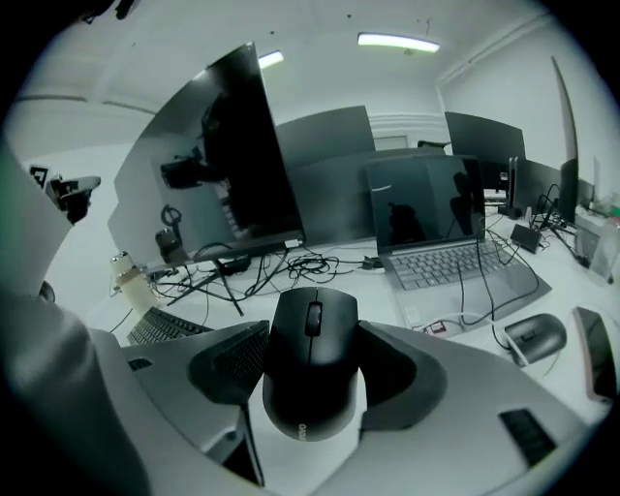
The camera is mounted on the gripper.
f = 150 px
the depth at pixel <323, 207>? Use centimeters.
approx. 46.1 centimeters
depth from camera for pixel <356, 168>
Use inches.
approx. 14.7 inches
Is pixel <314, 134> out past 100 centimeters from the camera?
no
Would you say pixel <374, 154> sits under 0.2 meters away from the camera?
no
